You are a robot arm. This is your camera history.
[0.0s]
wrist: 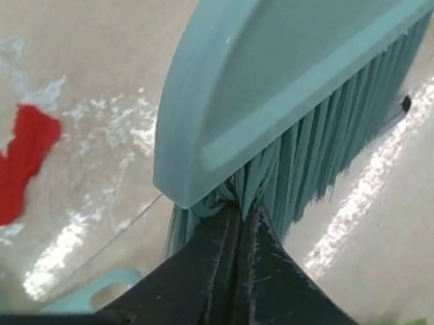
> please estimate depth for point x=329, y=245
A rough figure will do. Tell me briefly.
The photo places point x=329, y=245 at a depth of 37 centimetres.
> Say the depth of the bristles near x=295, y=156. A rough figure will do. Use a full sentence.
From the lens, the bristles near x=295, y=156 are about 15 centimetres away.
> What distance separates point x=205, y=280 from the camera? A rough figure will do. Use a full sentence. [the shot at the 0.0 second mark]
The estimated depth of point x=205, y=280 from the camera is 9 centimetres.
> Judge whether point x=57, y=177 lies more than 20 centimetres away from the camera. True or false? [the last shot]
True.
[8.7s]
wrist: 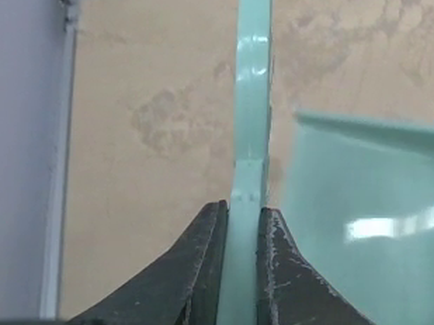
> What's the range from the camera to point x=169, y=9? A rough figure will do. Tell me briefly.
The depth of point x=169, y=9 is 67 centimetres.
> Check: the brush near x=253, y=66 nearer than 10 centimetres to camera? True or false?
False.
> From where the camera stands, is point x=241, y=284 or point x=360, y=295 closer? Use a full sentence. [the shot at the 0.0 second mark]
In the depth comparison of point x=241, y=284 and point x=360, y=295, the closer one is point x=241, y=284.
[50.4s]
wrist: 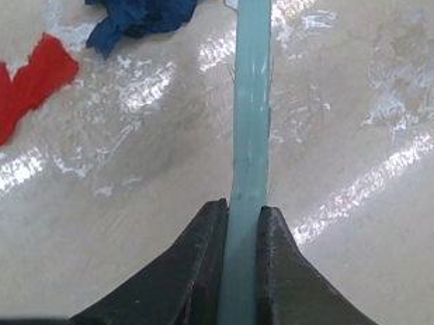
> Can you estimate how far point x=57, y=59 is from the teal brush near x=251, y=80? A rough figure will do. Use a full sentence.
The direct distance between the teal brush near x=251, y=80 and point x=57, y=59 works out to 20 centimetres.
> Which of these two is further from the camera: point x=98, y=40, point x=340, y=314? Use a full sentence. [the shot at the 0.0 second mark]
Looking at point x=98, y=40 and point x=340, y=314, the one further back is point x=98, y=40.
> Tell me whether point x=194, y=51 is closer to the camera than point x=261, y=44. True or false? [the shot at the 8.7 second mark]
False.
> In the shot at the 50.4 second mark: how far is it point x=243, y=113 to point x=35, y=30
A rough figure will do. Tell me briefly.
The distance separating point x=243, y=113 and point x=35, y=30 is roughly 21 centimetres.
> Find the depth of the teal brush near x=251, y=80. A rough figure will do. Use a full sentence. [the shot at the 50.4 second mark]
From the look of it, the teal brush near x=251, y=80 is 17 centimetres from the camera.
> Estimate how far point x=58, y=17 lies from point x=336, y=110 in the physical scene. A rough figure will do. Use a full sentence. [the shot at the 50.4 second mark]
Measured point to point, point x=336, y=110 and point x=58, y=17 are 19 centimetres apart.
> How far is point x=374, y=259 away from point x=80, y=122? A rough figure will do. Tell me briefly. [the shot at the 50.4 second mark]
Straight-line distance, point x=374, y=259 to point x=80, y=122: 21 centimetres.
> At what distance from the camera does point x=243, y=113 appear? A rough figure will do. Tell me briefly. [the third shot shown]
From the lens, point x=243, y=113 is about 16 centimetres away.
